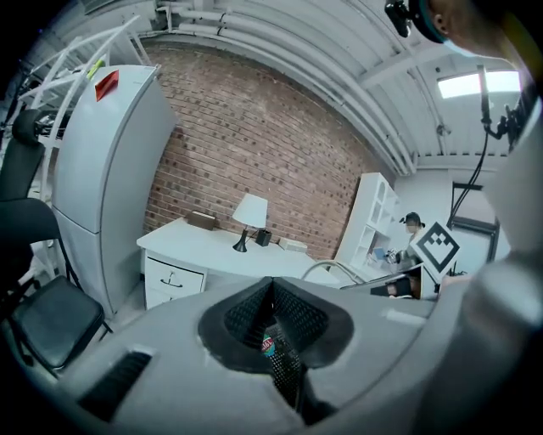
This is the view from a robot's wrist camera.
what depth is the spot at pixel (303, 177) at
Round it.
128 cm
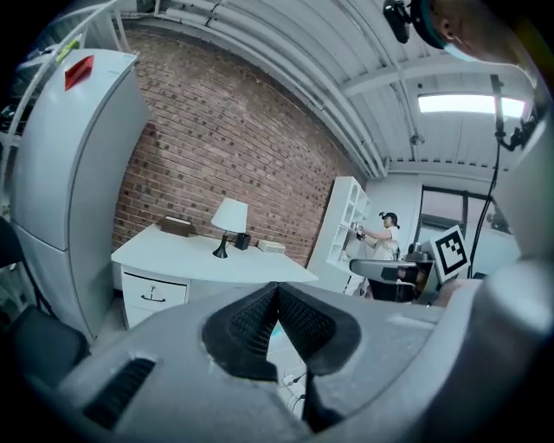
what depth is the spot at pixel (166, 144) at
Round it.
73 cm
